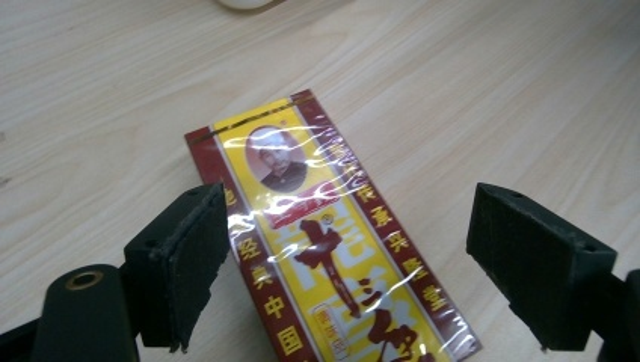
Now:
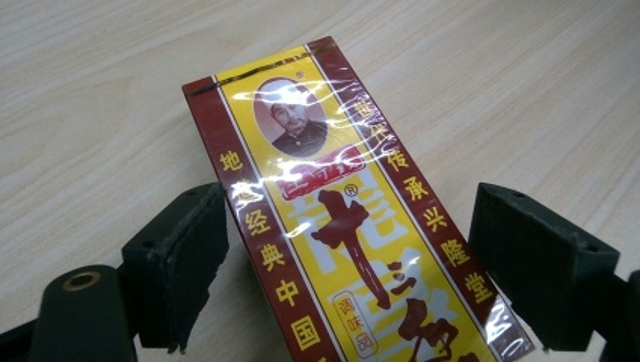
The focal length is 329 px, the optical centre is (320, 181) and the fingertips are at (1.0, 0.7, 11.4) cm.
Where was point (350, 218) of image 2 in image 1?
[326, 242]
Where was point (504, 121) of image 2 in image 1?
[463, 154]
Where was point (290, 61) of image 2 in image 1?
[276, 111]
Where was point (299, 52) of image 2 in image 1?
[284, 103]
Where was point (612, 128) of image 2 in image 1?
[554, 159]
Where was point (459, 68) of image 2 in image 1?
[423, 110]
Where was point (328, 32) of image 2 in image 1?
[309, 82]
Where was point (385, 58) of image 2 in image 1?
[359, 103]
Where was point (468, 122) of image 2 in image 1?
[431, 157]
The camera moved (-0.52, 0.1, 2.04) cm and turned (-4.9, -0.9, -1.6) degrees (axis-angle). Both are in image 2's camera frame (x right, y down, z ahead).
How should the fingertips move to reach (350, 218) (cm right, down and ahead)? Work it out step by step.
Match in image 1: (326, 242)
Lens distortion: small
With the camera's turn undone = (326, 242) rotated by (4.9, 0.9, 1.6) degrees = (330, 214)
Parallax in x = 330 - 350 = -20 px
Pixels from centre = 330 - 320 = 10 px
Depth = (focal length · move right - pixels from centre · move ahead) / parallax = (329 · (-0.52) - 10 · 2.04) / (-20) = (-171.08 - 20.4) / (-20) = -191.48 / (-20) = 9.6 cm
Right of the camera = (x - centre x) · depth / focal length = (350 - 320) · 9.6 / 329 = 0.9 cm
Down from the camera = (y - centre y) · depth / focal length = (218 - 181) · 9.6 / 329 = 1.1 cm
Offset = (right, down, depth) - fingertips = (0.9, 1.1, 9.6) - (1.0, 0.7, 11.4) = (-0.1, 0.4, -1.8) cm
Between the fingers? yes
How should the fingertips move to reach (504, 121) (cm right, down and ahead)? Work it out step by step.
Match in image 1: (463, 154)
Lens distortion: small
With the camera's turn undone = (463, 154) rotated by (4.9, 0.9, 1.6) degrees = (472, 129)
Parallax in x = 472 - 504 = -32 px
Pixels from centre = 472 - 320 = 152 px
Depth = (focal length · move right - pixels from centre · move ahead) / parallax = (329 · (-0.52) - 152 · 2.04) / (-32) = (-171.08 - 310.08) / (-32) = -481.16 / (-32) = 15.0 cm
Right of the camera = (x - centre x) · depth / focal length = (504 - 320) · 15.0 / 329 = 8.4 cm
Down from the camera = (y - centre y) · depth / focal length = (121 - 181) · 15.0 / 329 = -2.7 cm
Offset = (right, down, depth) - fingertips = (8.4, -2.7, 15.0) - (1.0, 0.7, 11.4) = (7.4, -3.4, 3.6) cm
Between the fingers? no
